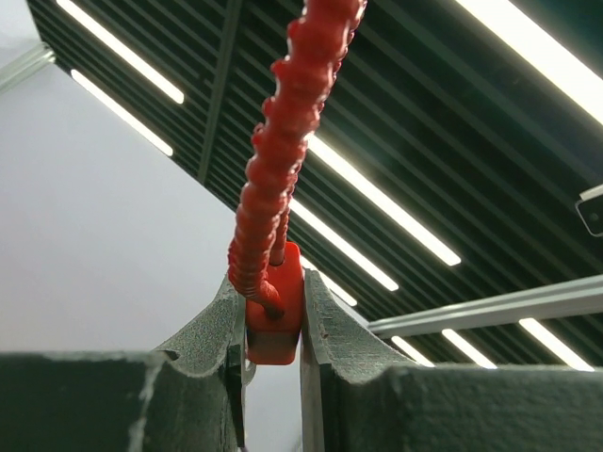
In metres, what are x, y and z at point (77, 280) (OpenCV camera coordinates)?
(-0.459, 0.111, 0.809)

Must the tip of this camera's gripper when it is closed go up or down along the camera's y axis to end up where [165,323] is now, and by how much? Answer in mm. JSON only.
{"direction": "down", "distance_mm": 186}

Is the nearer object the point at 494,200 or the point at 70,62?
the point at 494,200

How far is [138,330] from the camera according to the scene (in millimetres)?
817

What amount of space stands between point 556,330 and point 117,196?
259.0 cm

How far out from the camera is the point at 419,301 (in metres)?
3.120

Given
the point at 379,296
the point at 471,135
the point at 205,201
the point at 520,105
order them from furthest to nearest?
the point at 379,296 → the point at 471,135 → the point at 520,105 → the point at 205,201

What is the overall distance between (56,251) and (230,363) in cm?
88.6

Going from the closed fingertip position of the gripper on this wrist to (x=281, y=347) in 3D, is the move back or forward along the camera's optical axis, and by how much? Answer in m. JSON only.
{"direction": "back", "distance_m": 0.035}

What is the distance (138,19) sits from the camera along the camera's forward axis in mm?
2563

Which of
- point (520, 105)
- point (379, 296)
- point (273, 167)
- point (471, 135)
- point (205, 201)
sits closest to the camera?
point (273, 167)

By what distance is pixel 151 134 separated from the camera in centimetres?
359.7

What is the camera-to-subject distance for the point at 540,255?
2157mm

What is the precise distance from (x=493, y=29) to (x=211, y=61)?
1.627 m

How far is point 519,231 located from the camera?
1976 mm

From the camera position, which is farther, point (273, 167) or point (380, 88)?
point (380, 88)

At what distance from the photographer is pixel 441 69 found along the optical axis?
173.9 cm

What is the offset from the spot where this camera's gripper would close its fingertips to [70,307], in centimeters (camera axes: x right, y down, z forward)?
(-45.6, 14.5, 63.9)

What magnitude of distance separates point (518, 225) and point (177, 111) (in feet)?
8.037

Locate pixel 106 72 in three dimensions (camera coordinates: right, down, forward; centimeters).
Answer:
(-161.7, -127.0, 329.5)

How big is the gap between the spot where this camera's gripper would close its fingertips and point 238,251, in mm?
75

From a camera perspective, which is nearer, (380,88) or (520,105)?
(520,105)

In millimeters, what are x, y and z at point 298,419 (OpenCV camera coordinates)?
(-8, 411, 858)

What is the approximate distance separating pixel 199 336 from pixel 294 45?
6.0cm

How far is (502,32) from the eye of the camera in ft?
4.481

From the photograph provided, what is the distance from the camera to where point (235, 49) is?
7.391ft

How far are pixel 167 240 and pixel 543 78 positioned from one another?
1.357 meters
